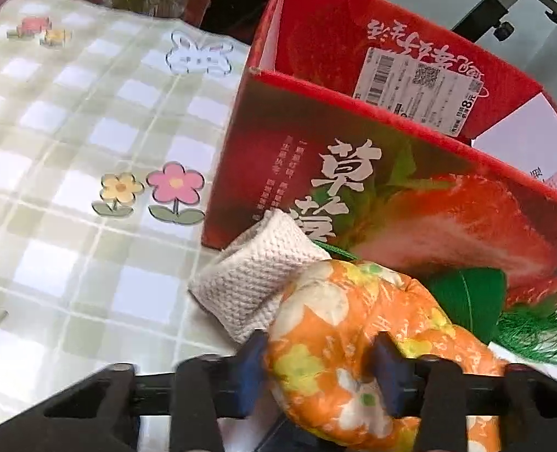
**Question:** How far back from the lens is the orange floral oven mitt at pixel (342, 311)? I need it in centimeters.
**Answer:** 15.2 centimeters.

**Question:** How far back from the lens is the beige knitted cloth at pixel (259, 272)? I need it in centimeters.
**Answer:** 19.9 centimeters.

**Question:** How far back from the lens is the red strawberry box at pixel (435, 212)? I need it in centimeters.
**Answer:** 21.8 centimeters.

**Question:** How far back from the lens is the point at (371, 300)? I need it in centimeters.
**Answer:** 16.1 centimeters.

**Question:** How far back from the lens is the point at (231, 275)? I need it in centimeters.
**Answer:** 19.7 centimeters.

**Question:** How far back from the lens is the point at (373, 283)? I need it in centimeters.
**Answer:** 16.7 centimeters.

